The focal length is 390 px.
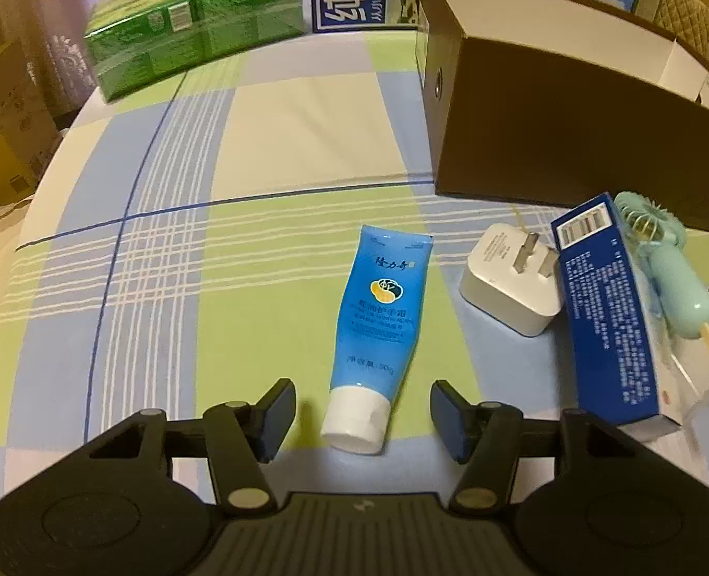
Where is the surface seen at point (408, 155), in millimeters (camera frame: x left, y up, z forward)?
(-41, 103, 289)

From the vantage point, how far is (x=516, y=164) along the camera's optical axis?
0.763 feet

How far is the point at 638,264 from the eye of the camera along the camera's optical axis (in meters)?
0.157

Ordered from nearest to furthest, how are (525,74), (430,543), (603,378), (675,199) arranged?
(430,543)
(603,378)
(525,74)
(675,199)

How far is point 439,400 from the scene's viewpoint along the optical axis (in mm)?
129

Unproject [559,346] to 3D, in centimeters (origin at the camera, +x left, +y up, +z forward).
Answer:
(-11.8, -3.3, 20.2)

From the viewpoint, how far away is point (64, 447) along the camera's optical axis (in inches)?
6.51

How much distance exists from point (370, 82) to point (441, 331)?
0.271 metres

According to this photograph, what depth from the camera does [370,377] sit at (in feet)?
0.554

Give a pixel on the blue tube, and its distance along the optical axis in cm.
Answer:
[379,321], 19.9 cm

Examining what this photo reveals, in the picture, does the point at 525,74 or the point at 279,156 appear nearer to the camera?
the point at 525,74

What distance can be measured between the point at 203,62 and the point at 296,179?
0.856ft

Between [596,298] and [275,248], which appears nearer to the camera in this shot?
[596,298]

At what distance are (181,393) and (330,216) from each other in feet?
0.476

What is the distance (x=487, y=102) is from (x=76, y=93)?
171.5 centimetres

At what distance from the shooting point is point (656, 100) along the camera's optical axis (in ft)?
0.545

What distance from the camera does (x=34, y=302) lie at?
0.218 m

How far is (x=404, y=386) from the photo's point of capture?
0.629ft
